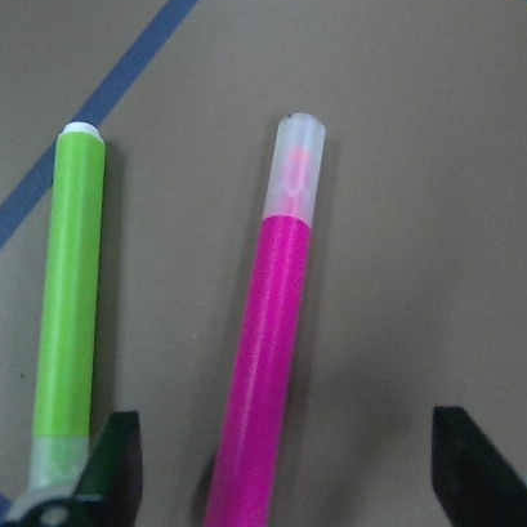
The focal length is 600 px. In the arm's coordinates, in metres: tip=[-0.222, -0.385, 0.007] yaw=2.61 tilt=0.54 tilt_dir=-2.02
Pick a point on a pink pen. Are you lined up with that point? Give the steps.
Pink pen: at (264, 371)
Where the gripper would land: (283, 434)
Error right in the image ≈ -0.005 m
Error up in the image ≈ 0.016 m
Image right, in the arm's axes = (cos(yaw), sin(yaw)) = (cos(2.61), sin(2.61)) = (-0.862, 0.507)
Image up, in the arm's axes = (-sin(yaw), cos(yaw)) = (-0.507, -0.862)
Move = error right × image right + error up × image up = -0.005 × (-0.862, 0.507) + 0.016 × (-0.507, -0.862) = (-0.004, -0.016) m
Goal = tip + move = (-0.222, -0.385) + (-0.004, -0.016) = (-0.226, -0.401) m
Distance to move = √((-0.004)² + (-0.016)²) = 0.016 m
Lined up (within 0.02 m)? 0.016 < 0.02, so yes
